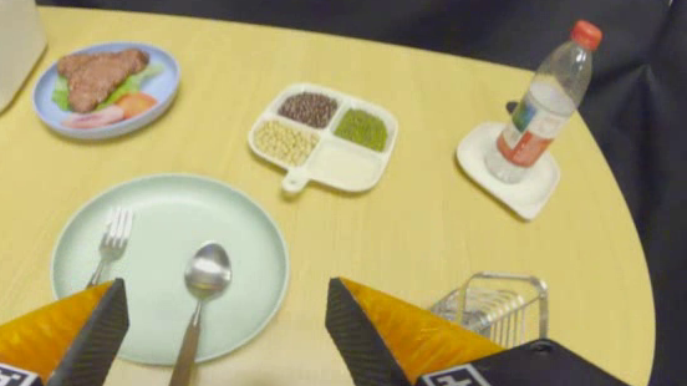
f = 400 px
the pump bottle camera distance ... pump bottle not found
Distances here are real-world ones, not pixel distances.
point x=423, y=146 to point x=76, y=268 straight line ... 41.2 cm
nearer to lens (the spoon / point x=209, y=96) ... the spoon
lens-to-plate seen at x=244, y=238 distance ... 35.4 cm
